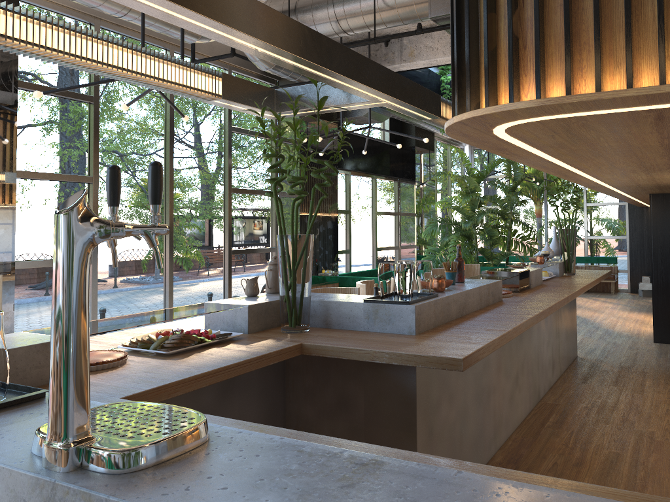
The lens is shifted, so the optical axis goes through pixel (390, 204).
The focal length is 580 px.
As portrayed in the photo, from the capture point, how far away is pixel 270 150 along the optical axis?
3.24 meters

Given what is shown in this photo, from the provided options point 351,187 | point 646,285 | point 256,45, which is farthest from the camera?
point 646,285

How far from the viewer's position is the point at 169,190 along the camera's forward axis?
6.70m

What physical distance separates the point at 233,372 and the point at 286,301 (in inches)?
27.2

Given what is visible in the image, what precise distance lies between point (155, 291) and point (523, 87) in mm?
5560

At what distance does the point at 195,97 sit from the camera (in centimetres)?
311

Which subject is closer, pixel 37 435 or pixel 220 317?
pixel 37 435

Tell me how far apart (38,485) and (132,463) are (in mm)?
152

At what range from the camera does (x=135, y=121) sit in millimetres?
6379

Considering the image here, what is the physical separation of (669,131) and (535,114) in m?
0.86

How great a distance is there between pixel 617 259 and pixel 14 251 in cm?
1254

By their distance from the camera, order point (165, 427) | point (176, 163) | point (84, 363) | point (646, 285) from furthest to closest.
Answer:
point (646, 285) > point (176, 163) > point (165, 427) > point (84, 363)

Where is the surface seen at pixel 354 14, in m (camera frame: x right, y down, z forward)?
(-0.34, -1.80, 5.49)

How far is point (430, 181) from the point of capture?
41.3ft

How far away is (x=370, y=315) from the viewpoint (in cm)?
309

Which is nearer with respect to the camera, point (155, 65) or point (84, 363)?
point (84, 363)

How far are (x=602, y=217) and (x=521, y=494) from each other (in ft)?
46.8

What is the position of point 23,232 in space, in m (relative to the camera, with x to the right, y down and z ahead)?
(-3.33, 0.25, 5.27)

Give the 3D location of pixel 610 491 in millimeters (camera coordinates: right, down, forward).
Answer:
(452, 591, 1193)

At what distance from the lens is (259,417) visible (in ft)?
10.2

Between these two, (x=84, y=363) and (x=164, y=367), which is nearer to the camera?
(x=84, y=363)

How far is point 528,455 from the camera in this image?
4.04 m

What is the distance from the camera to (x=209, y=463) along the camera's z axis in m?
0.99
